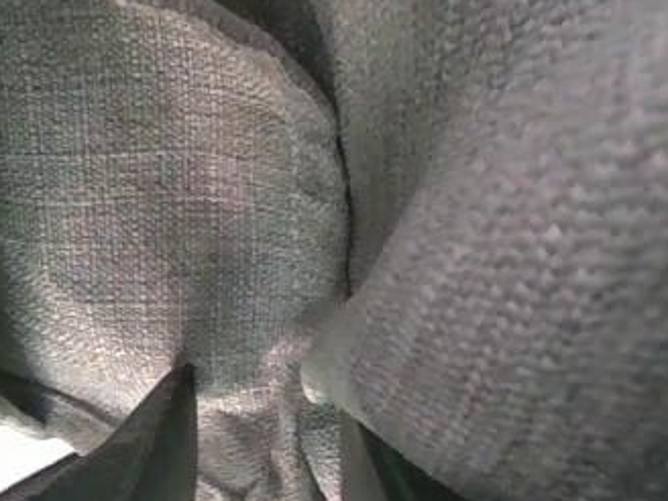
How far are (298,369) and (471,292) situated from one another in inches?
2.43

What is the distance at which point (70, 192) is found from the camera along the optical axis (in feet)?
0.42

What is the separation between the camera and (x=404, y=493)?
0.301 feet

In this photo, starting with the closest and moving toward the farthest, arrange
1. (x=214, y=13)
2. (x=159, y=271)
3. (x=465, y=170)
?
1. (x=465, y=170)
2. (x=214, y=13)
3. (x=159, y=271)

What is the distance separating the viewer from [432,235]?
89 millimetres

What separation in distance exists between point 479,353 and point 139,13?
0.06 m

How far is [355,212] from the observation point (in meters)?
0.12

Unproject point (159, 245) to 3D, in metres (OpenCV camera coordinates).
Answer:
(-0.026, -0.001, 0.131)

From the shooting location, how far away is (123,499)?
88mm

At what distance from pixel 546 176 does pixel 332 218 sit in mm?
57

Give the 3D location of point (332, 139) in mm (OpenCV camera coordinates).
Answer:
(0, -15, 119)

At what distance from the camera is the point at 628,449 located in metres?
0.07

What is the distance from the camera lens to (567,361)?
0.07m

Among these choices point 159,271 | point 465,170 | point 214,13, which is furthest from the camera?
point 159,271

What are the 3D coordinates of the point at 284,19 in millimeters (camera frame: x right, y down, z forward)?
(-7, -30, 116)

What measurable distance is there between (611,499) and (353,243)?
0.06m

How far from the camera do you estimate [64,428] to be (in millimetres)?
157

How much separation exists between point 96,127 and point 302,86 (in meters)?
0.03

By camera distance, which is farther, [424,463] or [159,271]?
[159,271]

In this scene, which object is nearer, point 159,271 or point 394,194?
point 394,194

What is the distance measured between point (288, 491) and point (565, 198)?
103mm

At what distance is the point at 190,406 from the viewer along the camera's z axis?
131 millimetres

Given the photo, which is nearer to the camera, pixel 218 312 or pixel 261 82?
pixel 261 82
